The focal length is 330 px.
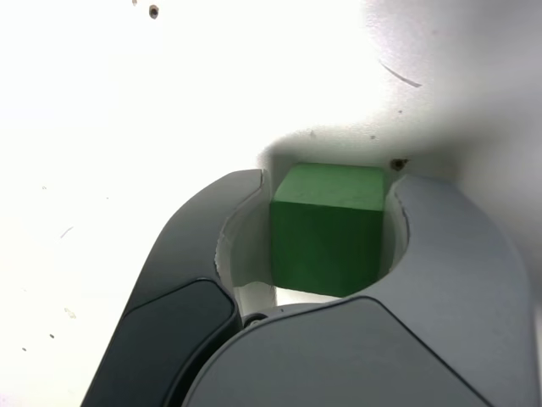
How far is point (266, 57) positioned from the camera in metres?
0.13

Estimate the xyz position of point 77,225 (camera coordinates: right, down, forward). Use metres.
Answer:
(-0.125, 0.014, 0.215)

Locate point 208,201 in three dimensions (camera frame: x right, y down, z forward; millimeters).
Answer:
(-18, -1, 101)

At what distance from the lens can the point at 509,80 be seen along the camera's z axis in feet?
0.37

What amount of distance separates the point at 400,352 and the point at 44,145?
0.21 meters

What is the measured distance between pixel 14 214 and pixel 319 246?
226 millimetres

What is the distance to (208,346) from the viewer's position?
6.2 centimetres

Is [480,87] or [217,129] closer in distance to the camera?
[480,87]

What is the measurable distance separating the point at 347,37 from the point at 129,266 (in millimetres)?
186

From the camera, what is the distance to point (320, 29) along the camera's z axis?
12.3 centimetres

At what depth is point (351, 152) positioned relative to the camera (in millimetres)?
141

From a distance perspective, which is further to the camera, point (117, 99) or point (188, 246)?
point (117, 99)

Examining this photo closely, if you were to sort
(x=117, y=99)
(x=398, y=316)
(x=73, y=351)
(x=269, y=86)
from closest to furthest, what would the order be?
(x=398, y=316)
(x=269, y=86)
(x=117, y=99)
(x=73, y=351)

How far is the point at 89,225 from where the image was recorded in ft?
0.69

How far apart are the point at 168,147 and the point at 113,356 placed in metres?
0.12

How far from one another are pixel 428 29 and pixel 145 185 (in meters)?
0.15

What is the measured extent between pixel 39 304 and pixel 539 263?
341 millimetres

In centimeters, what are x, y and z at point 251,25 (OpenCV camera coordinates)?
(-0.6, -7.0, 12.9)

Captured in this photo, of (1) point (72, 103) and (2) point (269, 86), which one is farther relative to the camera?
(1) point (72, 103)

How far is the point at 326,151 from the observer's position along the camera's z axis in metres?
0.14

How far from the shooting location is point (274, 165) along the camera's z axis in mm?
154

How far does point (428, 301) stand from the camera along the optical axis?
0.06 m

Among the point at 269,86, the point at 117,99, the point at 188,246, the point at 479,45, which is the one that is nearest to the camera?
the point at 188,246
